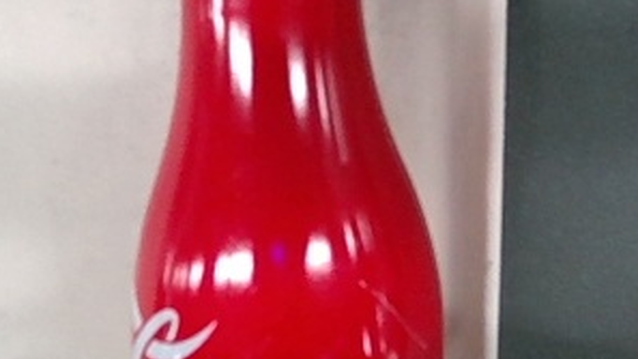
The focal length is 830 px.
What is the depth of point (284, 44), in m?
0.119
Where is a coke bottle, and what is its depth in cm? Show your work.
Location: (284, 271)
Edge pixels: (145, 222), (424, 222)
Apparent span = 424 − 145 = 279 px
True span ≈ 4.4 cm
Distance from the camera = focal length × true span / apparent span = 830 × 4.4 / 279 = 13.1 cm
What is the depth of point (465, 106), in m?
0.174
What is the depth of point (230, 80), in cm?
12.0
